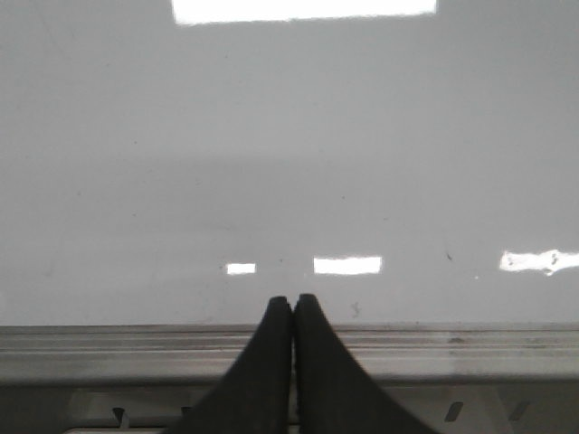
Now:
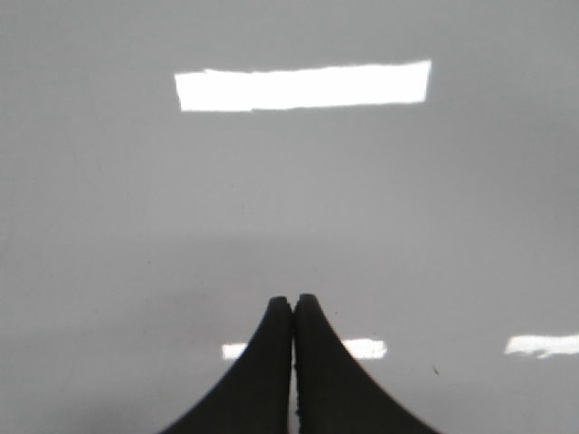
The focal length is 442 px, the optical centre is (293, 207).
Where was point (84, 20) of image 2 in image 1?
out of view
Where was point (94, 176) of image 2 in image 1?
[64, 41]
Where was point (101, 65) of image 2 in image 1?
out of view
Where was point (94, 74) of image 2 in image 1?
out of view
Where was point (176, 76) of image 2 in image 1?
out of view
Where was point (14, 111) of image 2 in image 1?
out of view
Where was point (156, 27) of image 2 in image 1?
out of view
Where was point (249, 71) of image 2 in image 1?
out of view
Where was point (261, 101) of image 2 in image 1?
out of view
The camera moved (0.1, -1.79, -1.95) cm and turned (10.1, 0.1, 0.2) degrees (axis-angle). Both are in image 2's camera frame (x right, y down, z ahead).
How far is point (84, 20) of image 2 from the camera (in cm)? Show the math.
Match in image 1: out of view, so can't triangulate
Depth ≈ 20.8 cm
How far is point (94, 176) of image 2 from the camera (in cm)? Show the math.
Match in image 1: (64, 41)
Lens distortion: small
With the camera's turn undone = (64, 41) rotated by (-10.1, -0.1, -0.2) degrees = (74, 126)
Disparity in y = 126 - 176 = -50 px
Pixels from centre = 126 - 207 = -81 px
Depth = (focal length * move down - pixels from centre * move ahead) / disparity = (442 * (-1.79) - (-81) * (-1.95)) / (-50) = (-791.18 - 157.95) / (-50) = -949.13 / (-50) = 19.0 cm
